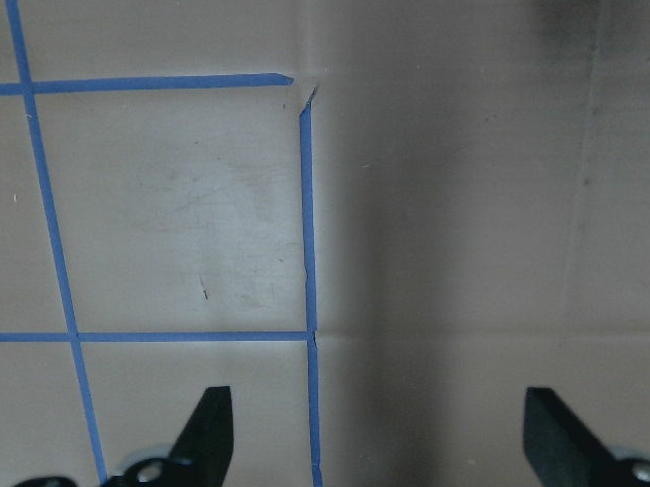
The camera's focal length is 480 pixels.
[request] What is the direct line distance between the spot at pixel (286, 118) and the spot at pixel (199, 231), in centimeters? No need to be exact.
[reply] 13 cm
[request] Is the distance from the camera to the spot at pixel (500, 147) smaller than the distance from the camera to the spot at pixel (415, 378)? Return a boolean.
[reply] true
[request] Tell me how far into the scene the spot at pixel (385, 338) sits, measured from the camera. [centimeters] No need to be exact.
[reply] 46 cm
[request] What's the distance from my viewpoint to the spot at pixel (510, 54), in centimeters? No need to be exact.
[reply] 38 cm
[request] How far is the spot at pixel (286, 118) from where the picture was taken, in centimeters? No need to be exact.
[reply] 40 cm
